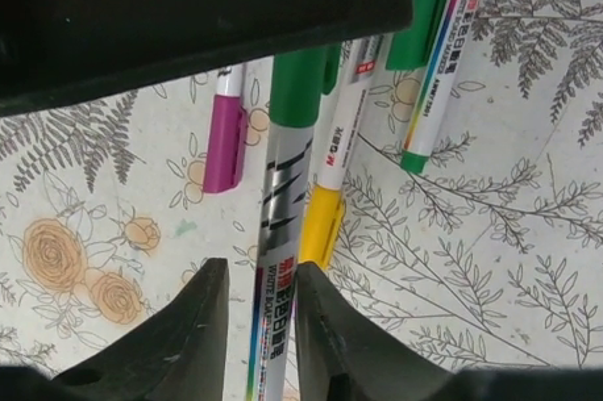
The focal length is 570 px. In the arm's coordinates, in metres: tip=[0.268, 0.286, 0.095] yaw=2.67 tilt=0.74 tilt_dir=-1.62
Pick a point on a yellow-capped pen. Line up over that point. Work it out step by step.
Yellow-capped pen: pixel (327, 205)
Spot straight below the gripper: (337, 206)
Gap right in the image ≈ -0.004 m
Gap up in the image ≈ 0.000 m
Image right, in the arm's axes = (cos(yaw), sin(yaw)) = (cos(2.67), sin(2.67)) = (-0.891, 0.454)
Image up, in the arm's axes = (-sin(yaw), cos(yaw)) = (-0.454, -0.891)
Move = gap right * image right + gap up * image up = -0.004 * (-0.891, 0.454) + 0.000 * (-0.454, -0.891) = (0.004, -0.002) m
Target = tip + move = (0.268, 0.286) + (0.004, -0.002) = (0.272, 0.284) m
Distance to move = sqrt(0.004^2 + (-0.002)^2) = 0.004 m
Lined up before the move (within 0.02 m)? 0.004 < 0.02, so yes
